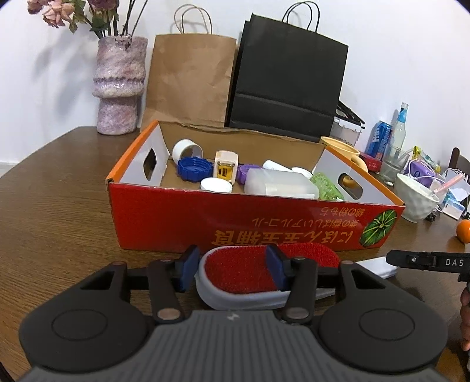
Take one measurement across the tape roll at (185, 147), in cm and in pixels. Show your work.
Actual size: about 4.7 cm
Opposite edges: (172, 154), (200, 146)
Apparent size = sqrt((200 - 172)^2 + (154 - 146)^2) = 29 px
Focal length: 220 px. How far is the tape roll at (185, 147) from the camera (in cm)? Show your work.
Distance = focal length * actual size / apparent size = 220 * 4.7 / 29 = 35.7 cm
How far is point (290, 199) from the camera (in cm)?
17.8
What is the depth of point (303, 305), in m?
0.063
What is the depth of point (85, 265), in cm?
15.7
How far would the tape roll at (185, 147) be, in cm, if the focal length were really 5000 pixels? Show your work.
Distance = focal length * actual size / apparent size = 5000 * 4.7 / 29 = 810.3 cm
